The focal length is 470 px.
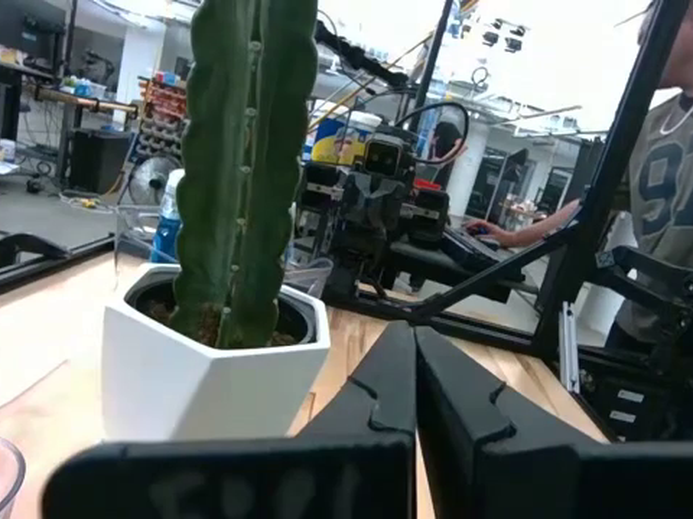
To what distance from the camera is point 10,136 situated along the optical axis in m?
3.285

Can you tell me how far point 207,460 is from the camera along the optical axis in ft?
0.117

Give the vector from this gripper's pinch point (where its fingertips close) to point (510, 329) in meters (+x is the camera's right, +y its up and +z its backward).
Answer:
(0.201, -0.073, -0.498)

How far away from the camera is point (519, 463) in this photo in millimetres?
48

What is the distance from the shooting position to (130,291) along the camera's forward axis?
0.933 ft

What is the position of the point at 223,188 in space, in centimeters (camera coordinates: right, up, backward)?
(-6.7, 3.9, -26.0)

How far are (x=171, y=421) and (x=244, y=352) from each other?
0.061 meters

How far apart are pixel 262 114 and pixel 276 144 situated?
0.019m

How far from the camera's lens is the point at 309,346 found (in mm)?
286

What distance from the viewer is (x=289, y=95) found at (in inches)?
9.80

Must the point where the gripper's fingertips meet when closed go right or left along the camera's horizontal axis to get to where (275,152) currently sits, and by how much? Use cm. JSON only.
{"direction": "left", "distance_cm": 5.5}

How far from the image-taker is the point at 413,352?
88 millimetres

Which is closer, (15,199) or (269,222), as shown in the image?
(269,222)

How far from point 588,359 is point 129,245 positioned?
22.90 inches

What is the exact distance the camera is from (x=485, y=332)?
59.3 centimetres

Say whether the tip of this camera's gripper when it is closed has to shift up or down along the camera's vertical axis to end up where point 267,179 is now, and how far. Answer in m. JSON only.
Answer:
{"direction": "up", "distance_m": 0.064}

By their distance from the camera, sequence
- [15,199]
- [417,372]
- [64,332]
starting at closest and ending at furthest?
[417,372]
[64,332]
[15,199]

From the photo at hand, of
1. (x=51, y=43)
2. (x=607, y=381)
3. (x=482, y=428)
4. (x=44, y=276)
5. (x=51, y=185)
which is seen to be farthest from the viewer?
(x=51, y=43)

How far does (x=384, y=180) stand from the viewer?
688 millimetres

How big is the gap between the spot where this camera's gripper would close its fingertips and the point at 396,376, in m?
0.033

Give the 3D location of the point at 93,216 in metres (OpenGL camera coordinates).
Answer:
(-1.382, 0.232, -2.636)

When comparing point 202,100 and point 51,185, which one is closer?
point 202,100

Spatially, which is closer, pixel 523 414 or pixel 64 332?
pixel 523 414

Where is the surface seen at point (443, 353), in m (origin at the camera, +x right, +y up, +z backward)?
(0.018, -0.018, -0.087)

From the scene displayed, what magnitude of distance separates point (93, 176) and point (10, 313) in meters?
3.196

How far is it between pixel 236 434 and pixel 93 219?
8.726 ft

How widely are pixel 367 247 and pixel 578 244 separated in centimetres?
31.9
